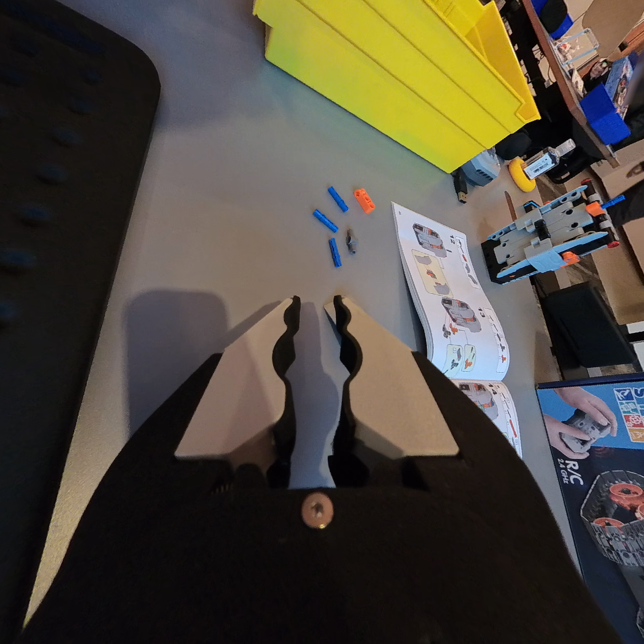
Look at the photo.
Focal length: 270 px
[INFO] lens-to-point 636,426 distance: 0.25 meters
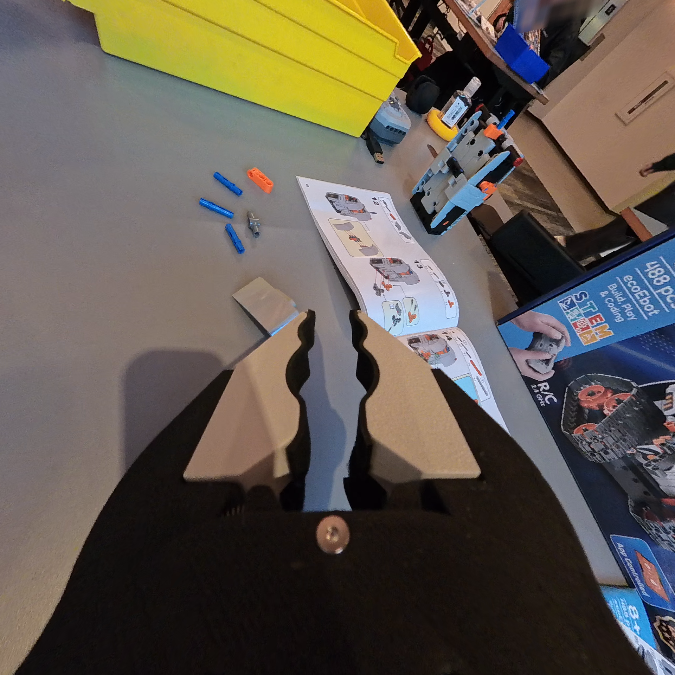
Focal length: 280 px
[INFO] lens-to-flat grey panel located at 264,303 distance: 0.19 meters
